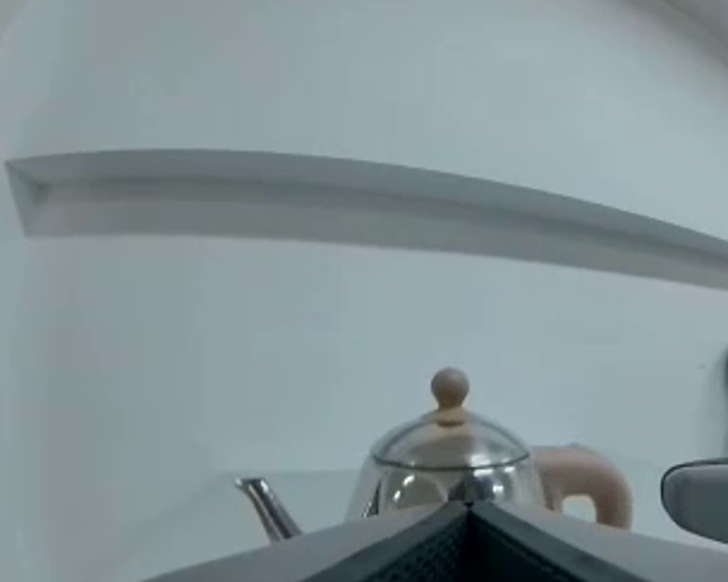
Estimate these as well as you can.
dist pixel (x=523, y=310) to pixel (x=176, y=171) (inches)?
38.8 inches
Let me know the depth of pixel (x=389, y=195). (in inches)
38.6 inches
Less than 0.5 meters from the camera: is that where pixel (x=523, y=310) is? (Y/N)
N
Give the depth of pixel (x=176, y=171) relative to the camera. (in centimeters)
89.4 centimeters
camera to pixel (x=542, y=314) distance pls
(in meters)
0.956 meters
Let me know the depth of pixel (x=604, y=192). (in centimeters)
90.3 centimeters
